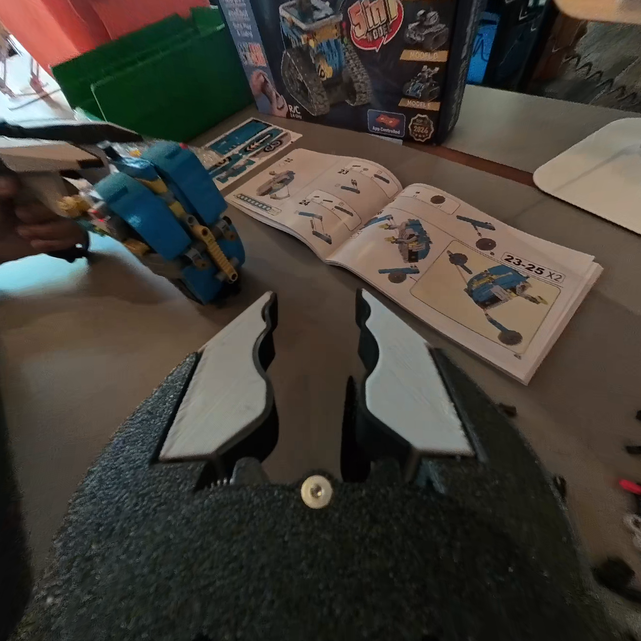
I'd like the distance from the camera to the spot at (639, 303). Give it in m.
0.193 m
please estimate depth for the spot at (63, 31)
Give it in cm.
44.7 cm
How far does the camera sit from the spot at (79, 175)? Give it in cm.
28.0 cm
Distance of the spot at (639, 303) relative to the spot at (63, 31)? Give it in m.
0.845 m
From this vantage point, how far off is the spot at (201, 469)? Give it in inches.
2.3 in
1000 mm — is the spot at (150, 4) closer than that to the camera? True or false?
true
